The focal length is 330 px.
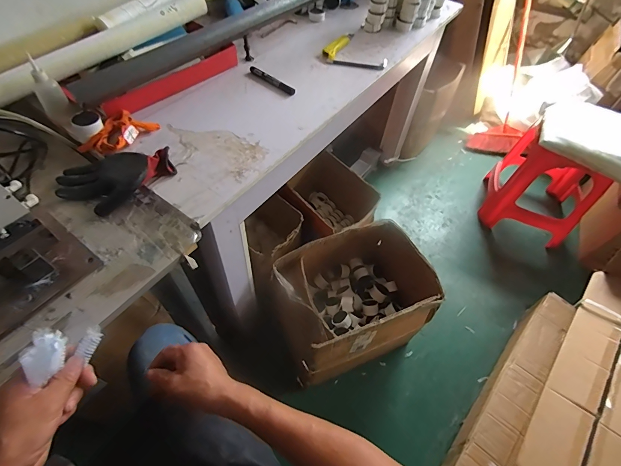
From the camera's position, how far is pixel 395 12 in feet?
3.552

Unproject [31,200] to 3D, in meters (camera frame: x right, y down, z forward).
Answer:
(-0.478, -0.055, 0.572)

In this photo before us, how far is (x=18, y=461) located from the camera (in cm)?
34.5

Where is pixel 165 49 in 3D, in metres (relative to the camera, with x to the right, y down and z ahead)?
(-0.316, -0.399, 0.727)

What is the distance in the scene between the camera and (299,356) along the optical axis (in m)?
1.065

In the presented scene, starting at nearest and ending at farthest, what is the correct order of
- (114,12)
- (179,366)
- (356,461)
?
(356,461) < (179,366) < (114,12)

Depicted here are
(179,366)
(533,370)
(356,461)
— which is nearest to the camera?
(356,461)

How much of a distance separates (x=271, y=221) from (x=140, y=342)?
804 mm

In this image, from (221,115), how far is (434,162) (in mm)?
1356

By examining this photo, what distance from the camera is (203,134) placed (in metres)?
0.716

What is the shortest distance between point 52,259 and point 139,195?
16.8cm

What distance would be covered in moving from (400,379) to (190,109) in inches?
42.05

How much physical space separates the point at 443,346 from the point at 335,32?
113.5 cm

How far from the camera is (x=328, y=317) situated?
1090mm

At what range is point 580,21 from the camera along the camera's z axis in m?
1.967

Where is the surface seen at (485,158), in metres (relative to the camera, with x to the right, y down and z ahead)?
(1.005, -0.427, 1.924)

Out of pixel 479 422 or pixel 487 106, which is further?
pixel 487 106

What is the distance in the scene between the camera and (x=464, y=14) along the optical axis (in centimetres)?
173.9

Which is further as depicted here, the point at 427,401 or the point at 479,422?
the point at 427,401

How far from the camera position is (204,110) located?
2.604ft

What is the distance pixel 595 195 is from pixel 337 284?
113.5 cm

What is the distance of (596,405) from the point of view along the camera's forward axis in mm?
829

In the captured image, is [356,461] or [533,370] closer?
[356,461]
